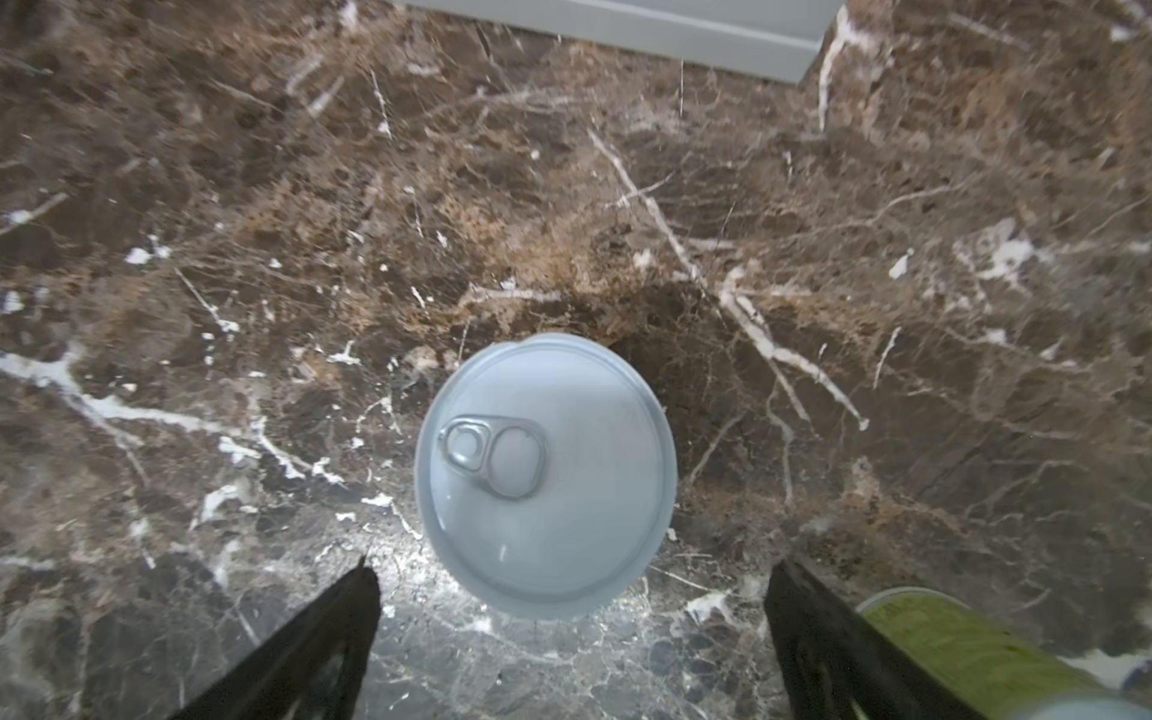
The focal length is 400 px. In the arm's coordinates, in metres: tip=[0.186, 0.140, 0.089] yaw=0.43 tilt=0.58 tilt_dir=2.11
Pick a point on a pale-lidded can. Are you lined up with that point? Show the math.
Pale-lidded can: at (545, 473)
Where the gripper would land: (577, 549)
Gap right in the image ≈ -0.009 m
Gap up in the image ≈ 0.021 m
Image right, in the arm's axes = (cos(yaw), sin(yaw)) = (cos(0.43), sin(0.43)) = (0.909, 0.417)
Image up, in the arm's axes = (-sin(yaw), cos(yaw)) = (-0.417, 0.909)
Move = gap right * image right + gap up * image up = -0.009 * (0.909, 0.417) + 0.021 * (-0.417, 0.909) = (-0.017, 0.015) m
Target = tip + move = (0.186, 0.140) + (-0.017, 0.015) = (0.169, 0.155) m
Length of the move = sqrt((-0.017)^2 + 0.015^2) = 0.023 m
Lined up (within 0.02 m)? 0.023 >= 0.02, so no
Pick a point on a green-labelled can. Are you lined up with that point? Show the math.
Green-labelled can: at (954, 642)
Where the gripper would land: (577, 549)
Gap right in the image ≈ 0.127 m
Gap up in the image ≈ -0.036 m
Image right, in the arm's axes = (cos(yaw), sin(yaw)) = (cos(0.43), sin(0.43)) = (0.909, 0.417)
Image up, in the arm's axes = (-sin(yaw), cos(yaw)) = (-0.417, 0.909)
Move = gap right * image right + gap up * image up = 0.127 * (0.909, 0.417) + (-0.036) * (-0.417, 0.909) = (0.130, 0.020) m
Target = tip + move = (0.186, 0.140) + (0.130, 0.020) = (0.316, 0.160) m
Length of the move = sqrt(0.130^2 + 0.020^2) = 0.132 m
Lined up (within 0.02 m)? 0.132 >= 0.02, so no
